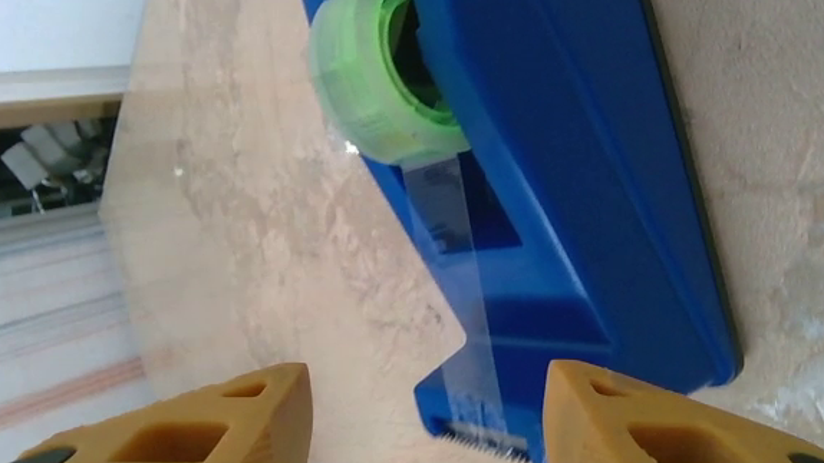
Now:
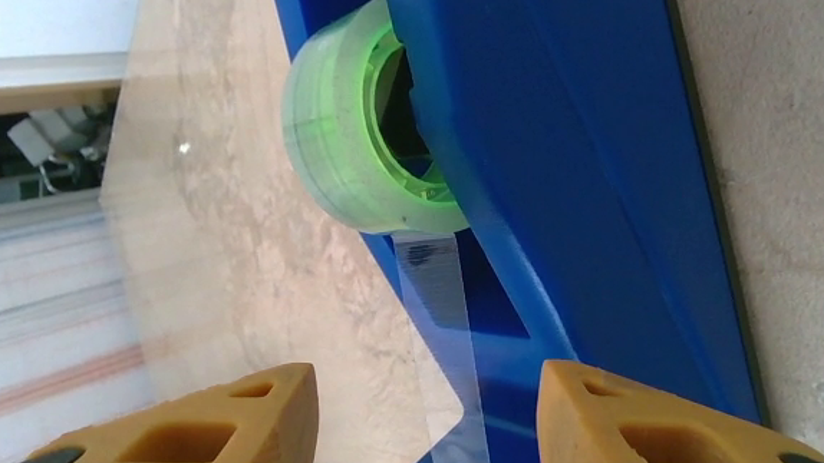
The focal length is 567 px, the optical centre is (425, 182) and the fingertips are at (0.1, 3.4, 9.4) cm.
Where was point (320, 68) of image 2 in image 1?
[342, 14]
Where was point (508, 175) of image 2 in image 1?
[502, 97]
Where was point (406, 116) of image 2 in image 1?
[415, 53]
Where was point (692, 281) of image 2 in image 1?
[662, 200]
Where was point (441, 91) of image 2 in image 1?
[444, 26]
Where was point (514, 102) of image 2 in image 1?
[504, 38]
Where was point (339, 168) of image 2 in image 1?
[360, 99]
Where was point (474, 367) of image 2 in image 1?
[479, 287]
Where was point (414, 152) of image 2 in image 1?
[421, 85]
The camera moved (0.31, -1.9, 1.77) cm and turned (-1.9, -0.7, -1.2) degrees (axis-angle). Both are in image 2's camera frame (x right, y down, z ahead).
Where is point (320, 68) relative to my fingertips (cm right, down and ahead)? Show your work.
Match in image 1: (342, 14)
Lens distortion: small
Without the rotation = (342, 14) rotated by (1.9, 0.7, 1.2) degrees = (352, -8)
Disparity in y = -8 - 68 = -76 px
Pixels from centre = -8 - 182 = -190 px
Depth = (focal length * move down - pixels from centre * move ahead) / disparity = (567 * (-1.9) - (-190) * 1.77) / (-76) = (-1077.3 - (-336.3)) / (-76) = -741 / (-76) = 9.8 cm
Right of the camera = (x - centre x) * depth / focal length = (320 - 425) * 9.8 / 567 = -1.8 cm
Down from the camera = (y - centre y) * depth / focal length = (68 - 182) * 9.8 / 567 = -2.0 cm
From the fingertips = (right, down, depth) - fingertips = (-1.8, -2.0, 9.8) - (0.1, 3.4, 9.4) = (-1.9, -5.4, 0.4) cm
Between the fingers? no
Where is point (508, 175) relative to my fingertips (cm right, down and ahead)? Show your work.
Match in image 1: (502, 97)
Lens distortion: small
Without the rotation = (502, 97) rotated by (1.9, 0.7, 1.2) degrees = (511, 79)
Disparity in y = 79 - 175 = -96 px
Pixels from centre = 79 - 182 = -103 px
Depth = (focal length * move down - pixels from centre * move ahead) / disparity = (567 * (-1.9) - (-103) * 1.77) / (-96) = (-1077.3 - (-182.31)) / (-96) = -894.99 / (-96) = 9.3 cm
Right of the camera = (x - centre x) * depth / focal length = (508 - 425) * 9.3 / 567 = 1.4 cm
Down from the camera = (y - centre y) * depth / focal length = (175 - 182) * 9.3 / 567 = -0.1 cm
From the fingertips = (right, down, depth) - fingertips = (1.4, -0.1, 9.3) - (0.1, 3.4, 9.4) = (1.3, -3.5, -0.1) cm
Between the fingers? no
